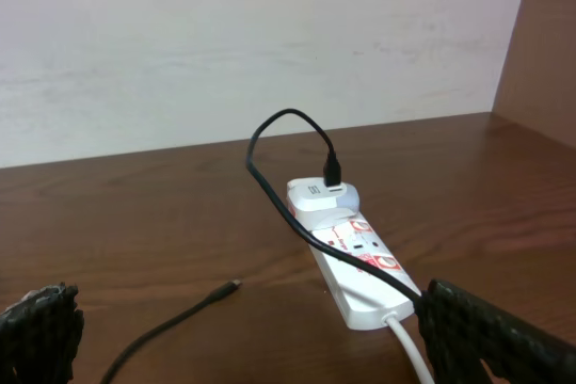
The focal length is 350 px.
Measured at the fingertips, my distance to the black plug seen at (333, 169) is 10.4 in.
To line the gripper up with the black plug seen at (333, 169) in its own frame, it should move 3.5 in right and 2.0 in down.
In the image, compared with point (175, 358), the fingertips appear higher.
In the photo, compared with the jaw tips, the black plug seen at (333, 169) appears higher.
